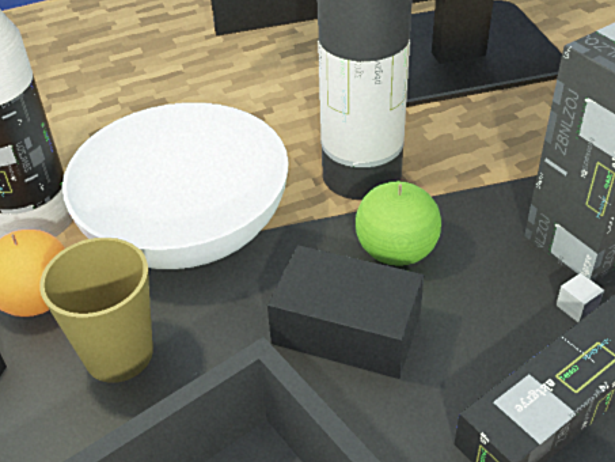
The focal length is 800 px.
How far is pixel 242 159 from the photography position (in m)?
0.744

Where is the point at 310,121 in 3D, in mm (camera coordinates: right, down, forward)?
(3, -114, 827)

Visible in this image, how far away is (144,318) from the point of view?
1.879 ft

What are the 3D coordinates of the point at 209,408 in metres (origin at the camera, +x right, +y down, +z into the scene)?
(-0.063, 0.114, 0.517)

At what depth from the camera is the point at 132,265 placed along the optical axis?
587 millimetres

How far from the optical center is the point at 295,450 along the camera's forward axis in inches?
21.61

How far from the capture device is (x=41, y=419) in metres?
0.581

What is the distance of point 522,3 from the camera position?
0.985 m

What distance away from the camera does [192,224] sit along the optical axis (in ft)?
2.345

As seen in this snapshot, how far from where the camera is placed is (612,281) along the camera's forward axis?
65.7cm

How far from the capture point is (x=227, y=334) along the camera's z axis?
63.0cm
